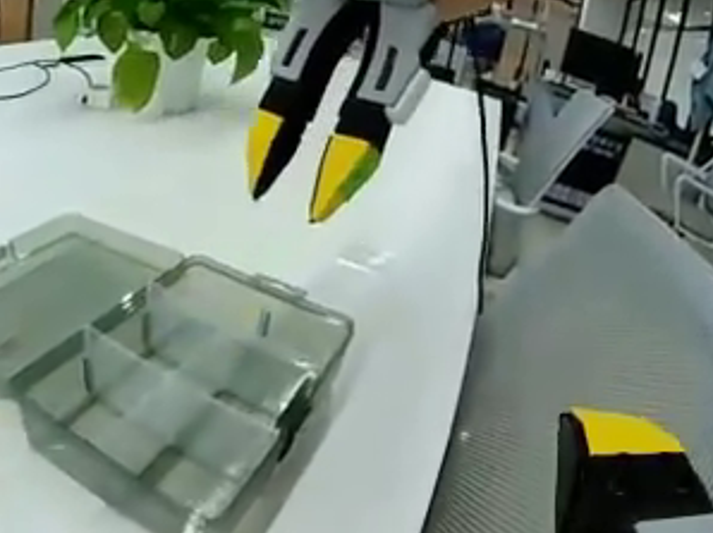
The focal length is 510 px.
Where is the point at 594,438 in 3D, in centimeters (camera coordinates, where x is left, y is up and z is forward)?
(-5.2, -3.8, 9.6)

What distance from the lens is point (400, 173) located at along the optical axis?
71.1 centimetres

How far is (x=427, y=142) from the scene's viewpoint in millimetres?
905

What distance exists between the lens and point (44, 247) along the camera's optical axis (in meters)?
0.307

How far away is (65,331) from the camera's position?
24.4 cm

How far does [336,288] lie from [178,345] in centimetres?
14.9

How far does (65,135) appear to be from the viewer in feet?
1.775

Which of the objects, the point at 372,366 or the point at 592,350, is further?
the point at 372,366

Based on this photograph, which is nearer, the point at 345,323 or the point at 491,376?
the point at 345,323

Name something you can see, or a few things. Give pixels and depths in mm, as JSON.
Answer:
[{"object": "box", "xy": [151, 374], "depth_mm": 216}]

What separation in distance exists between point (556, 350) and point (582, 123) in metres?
1.267

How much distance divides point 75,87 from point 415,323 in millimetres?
710

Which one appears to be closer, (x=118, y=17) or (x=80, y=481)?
(x=80, y=481)

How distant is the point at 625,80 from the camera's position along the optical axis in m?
3.162

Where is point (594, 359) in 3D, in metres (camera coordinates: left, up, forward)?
(-0.142, -0.058, 0.273)

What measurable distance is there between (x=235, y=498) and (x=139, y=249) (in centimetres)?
20.8

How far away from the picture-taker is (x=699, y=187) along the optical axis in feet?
6.635

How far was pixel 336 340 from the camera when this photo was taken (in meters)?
0.294
